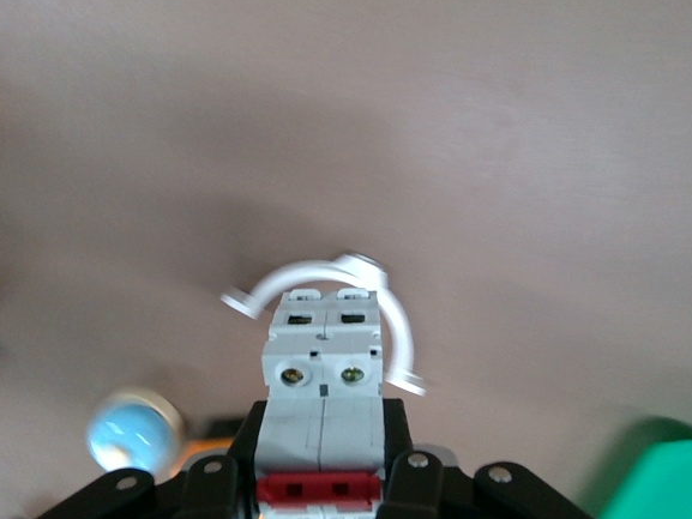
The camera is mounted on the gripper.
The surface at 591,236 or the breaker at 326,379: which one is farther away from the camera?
The surface at 591,236
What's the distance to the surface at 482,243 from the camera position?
322 millimeters
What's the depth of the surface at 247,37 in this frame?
296 millimeters
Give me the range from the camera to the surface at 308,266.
327 millimeters
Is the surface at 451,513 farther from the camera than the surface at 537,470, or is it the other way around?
The surface at 537,470
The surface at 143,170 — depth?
324 millimeters
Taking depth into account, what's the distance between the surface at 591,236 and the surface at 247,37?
266 millimeters
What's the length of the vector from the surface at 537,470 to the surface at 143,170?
379 millimeters
